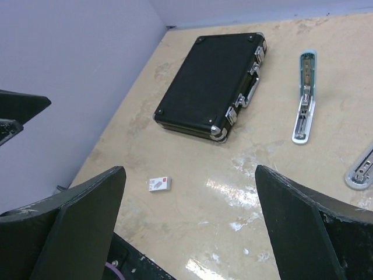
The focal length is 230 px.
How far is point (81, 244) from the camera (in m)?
0.09
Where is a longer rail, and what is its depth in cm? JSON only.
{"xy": [361, 169], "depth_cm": 38.0}
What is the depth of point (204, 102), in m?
0.54
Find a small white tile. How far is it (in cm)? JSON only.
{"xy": [159, 184], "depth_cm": 54.8}
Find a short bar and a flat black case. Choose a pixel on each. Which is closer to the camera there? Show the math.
Short bar: at (304, 96), depth ≈ 45.4 cm
Flat black case: at (213, 81), depth ≈ 56.0 cm
Depths: 45.4 < 56.0
Closer to the camera: short bar
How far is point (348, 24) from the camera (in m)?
0.53
